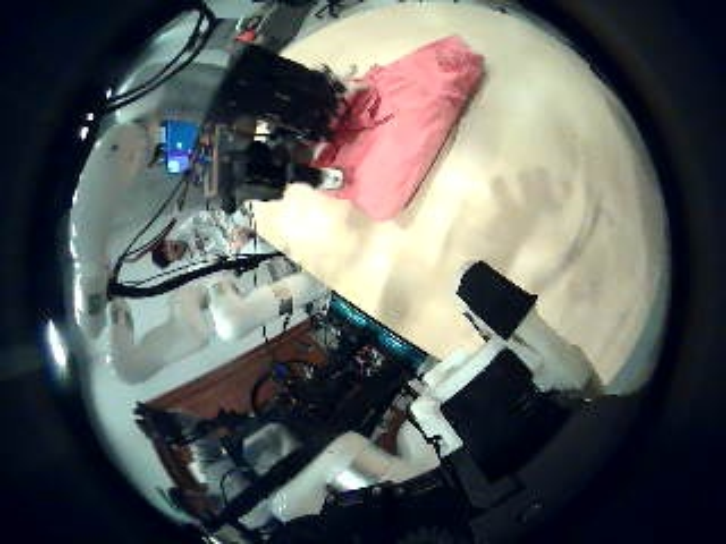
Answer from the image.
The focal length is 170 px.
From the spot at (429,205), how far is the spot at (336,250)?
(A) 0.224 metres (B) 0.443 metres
(A)

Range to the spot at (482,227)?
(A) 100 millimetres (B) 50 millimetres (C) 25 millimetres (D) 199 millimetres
(D)

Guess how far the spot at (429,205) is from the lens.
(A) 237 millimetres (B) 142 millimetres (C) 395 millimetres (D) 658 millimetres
(A)

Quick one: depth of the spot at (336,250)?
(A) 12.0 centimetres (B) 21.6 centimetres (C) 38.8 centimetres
(C)

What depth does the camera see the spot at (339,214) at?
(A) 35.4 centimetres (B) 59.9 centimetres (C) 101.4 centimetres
(A)

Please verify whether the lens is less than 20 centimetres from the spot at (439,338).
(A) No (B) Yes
(A)

